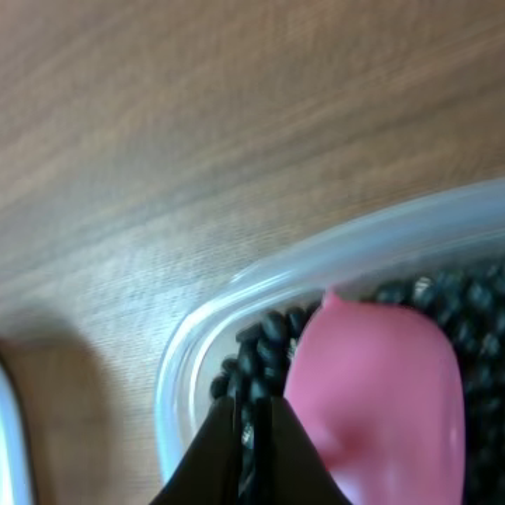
fingertip-to-pink scoop at (387, 448) distance: 5.3 centimeters.
